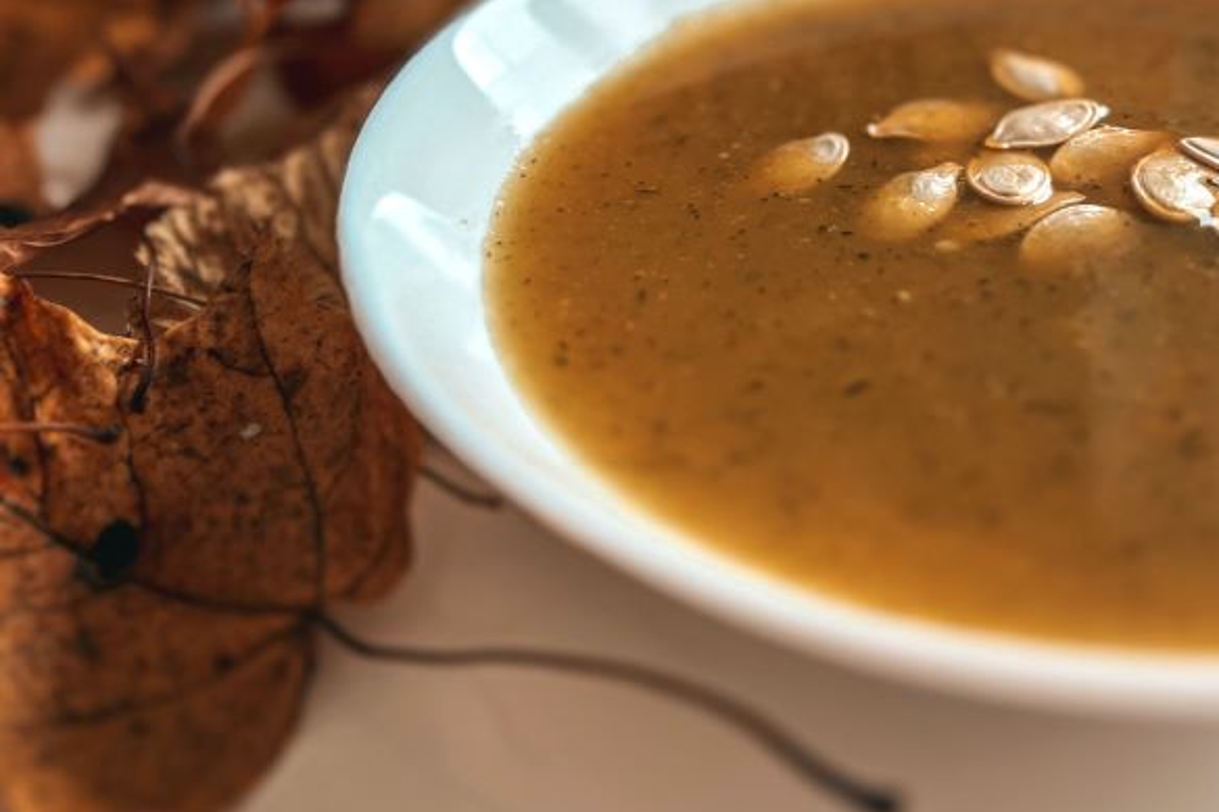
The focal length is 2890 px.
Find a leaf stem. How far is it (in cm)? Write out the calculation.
Position in the image: (646, 683)
Edges: (316, 612), (900, 796)
Apparent size = sqrt((900 - 316)^2 + (796 - 612)^2) = 612 px
Physical size: about 8.5 cm
Depth = focal length * physical size / apparent size = 2890 * 8.5 / 612 = 40.1 cm
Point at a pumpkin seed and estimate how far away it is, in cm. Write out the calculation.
Position in the image: (998, 220)
Edges: (936, 243), (1080, 199)
Apparent size = sqrt((1080 - 936)^2 + (243 - 199)^2) = 151 px
Physical size: about 2.4 cm
Depth = focal length * physical size / apparent size = 2890 * 2.4 / 151 = 45.9 cm
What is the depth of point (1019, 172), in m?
0.46
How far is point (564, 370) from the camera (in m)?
0.43
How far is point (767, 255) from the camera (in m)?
0.45
